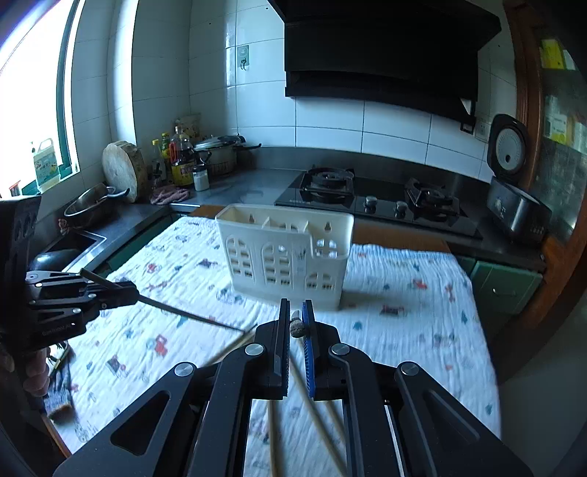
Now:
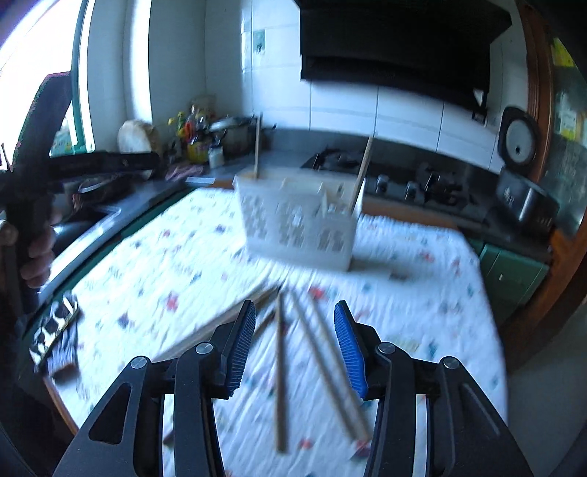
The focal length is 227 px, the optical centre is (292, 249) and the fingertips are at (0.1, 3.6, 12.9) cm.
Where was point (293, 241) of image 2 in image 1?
[280, 282]
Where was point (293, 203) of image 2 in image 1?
[278, 245]
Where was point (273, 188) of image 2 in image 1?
[256, 228]
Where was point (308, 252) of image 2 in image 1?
[296, 292]
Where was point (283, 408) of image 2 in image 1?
[278, 454]
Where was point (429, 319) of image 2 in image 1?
[423, 354]
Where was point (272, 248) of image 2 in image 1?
[259, 288]
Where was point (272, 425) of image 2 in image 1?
[268, 469]
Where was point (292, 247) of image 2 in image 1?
[279, 287]
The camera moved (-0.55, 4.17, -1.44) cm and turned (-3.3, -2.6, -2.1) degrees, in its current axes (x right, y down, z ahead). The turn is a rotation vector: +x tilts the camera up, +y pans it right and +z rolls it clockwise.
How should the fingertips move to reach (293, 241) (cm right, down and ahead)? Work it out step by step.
Same point in image 1: (280, 282)
Lens distortion: small
With the camera's turn undone = (280, 282) rotated by (3.3, 2.6, 2.1) degrees = (289, 268)
Shift in y = 268 - 241 = 27 px
Pixels from centre = 268 - 249 = 19 px
Depth = (focal length * move down - pixels from centre * move ahead) / shift = (227 * 4.17 - 19 * (-1.44)) / 27 = (946.59 - (-27.36)) / 27 = 973.95 / 27 = 36.1 cm
Right of the camera = (x - centre x) * depth / focal length = (293 - 292) * 36.1 / 227 = 0.2 cm
Down from the camera = (y - centre y) * depth / focal length = (241 - 249) * 36.1 / 227 = -1.3 cm
From the fingertips = (right, down, depth) - fingertips = (0.2, -1.3, 36.1) - (0.1, 3.6, 12.9) = (0.1, -4.9, 23.2) cm
Is that point where the fingertips would close? no
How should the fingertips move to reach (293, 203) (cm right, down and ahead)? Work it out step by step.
Same point in image 1: (278, 245)
Lens distortion: small
With the camera's turn undone = (278, 245) rotated by (3.3, 2.6, 2.1) degrees = (289, 232)
Shift in y = 232 - 203 = 29 px
Pixels from centre = 232 - 249 = -17 px
Depth = (focal length * move down - pixels from centre * move ahead) / shift = (227 * 4.17 - (-17) * (-1.44)) / 29 = (946.59 - 24.48) / 29 = 922.11 / 29 = 31.8 cm
Right of the camera ~ 0.1 cm
Down from the camera ~ -6.6 cm
From the fingertips = (right, down, depth) - fingertips = (0.1, -6.6, 31.8) - (0.1, 3.6, 12.9) = (0.0, -10.2, 18.9) cm
Is that point where the fingertips would close? no
